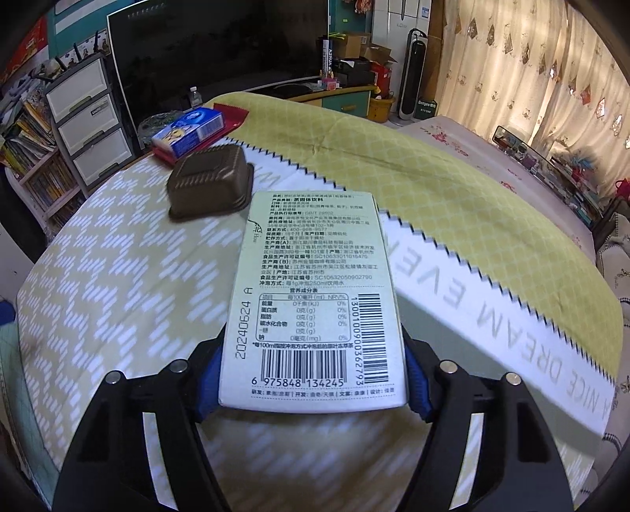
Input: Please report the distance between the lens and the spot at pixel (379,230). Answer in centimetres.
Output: 11.9 centimetres
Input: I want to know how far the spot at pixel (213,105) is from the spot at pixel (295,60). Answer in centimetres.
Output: 158.1 centimetres
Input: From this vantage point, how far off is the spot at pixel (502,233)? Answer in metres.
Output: 0.146 metres
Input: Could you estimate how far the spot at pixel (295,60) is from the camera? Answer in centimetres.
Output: 130.3 centimetres
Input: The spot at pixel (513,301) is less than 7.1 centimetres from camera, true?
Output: no
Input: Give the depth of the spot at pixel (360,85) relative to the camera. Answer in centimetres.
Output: 149.4 centimetres
